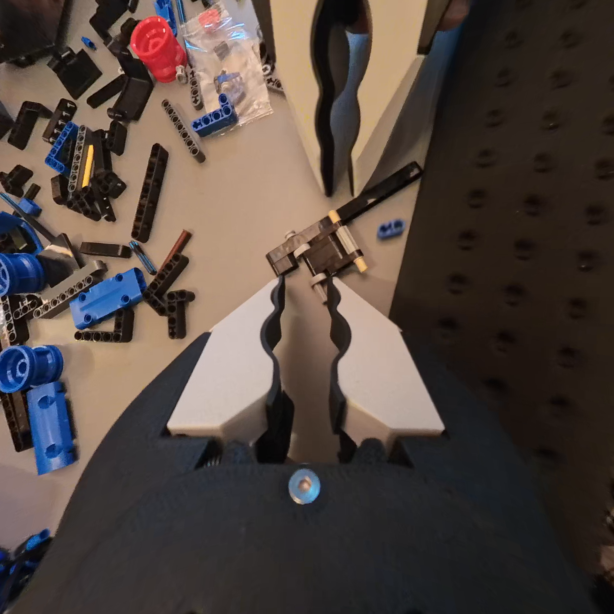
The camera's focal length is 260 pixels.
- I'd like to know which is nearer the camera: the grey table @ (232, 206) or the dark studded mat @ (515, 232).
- The dark studded mat is closer.
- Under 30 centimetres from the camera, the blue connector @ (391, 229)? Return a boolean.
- true
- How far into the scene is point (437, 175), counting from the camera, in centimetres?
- The camera is 13.5 centimetres from point (437, 175).
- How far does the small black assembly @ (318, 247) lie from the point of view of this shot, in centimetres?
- 15.1 centimetres or so.
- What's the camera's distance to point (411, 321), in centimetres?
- It's roughly 12.7 centimetres from the lens.
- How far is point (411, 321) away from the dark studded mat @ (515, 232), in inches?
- Looks like 2.4 inches.
